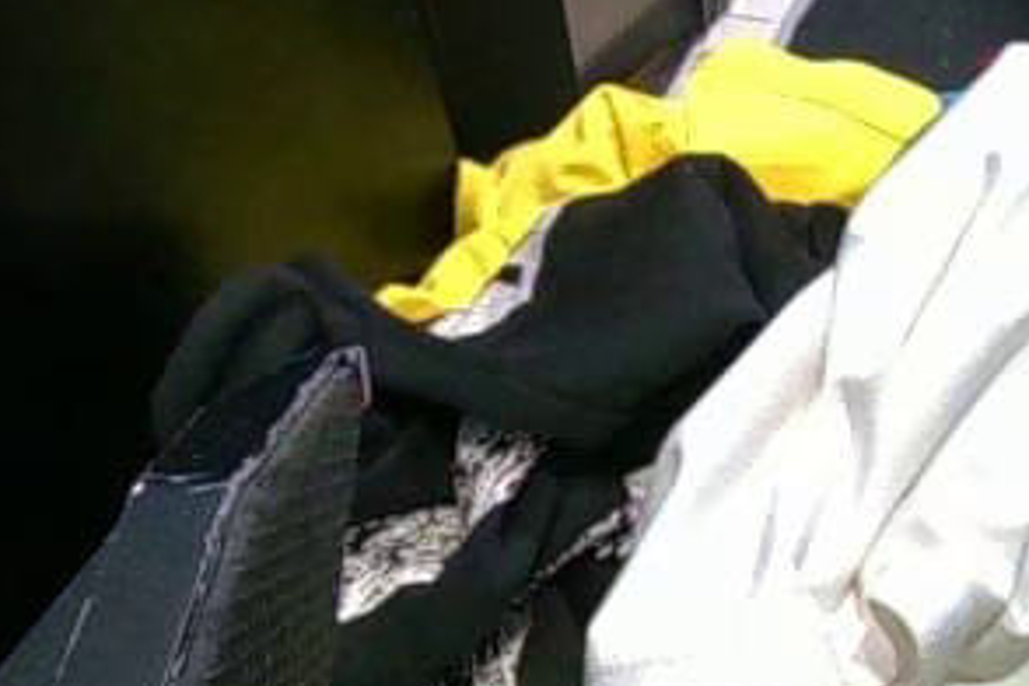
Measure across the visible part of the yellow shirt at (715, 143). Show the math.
Real span ≈ 14.9 cm
Edges: (458, 214), (921, 88)
Span in the image = √((921 − 458)² + (214 − 88)²) = 480 px
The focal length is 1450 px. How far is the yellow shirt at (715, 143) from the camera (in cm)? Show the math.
Distance from the camera = focal length × real span / span in the image = 1450 × 14.9 / 480 = 45.0 cm
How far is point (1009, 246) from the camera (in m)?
0.28
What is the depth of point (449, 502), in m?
0.32
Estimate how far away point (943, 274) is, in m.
0.28
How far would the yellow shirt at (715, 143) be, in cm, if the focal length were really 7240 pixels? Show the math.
Distance from the camera = focal length × real span / span in the image = 7240 × 14.9 / 480 = 224.7 cm
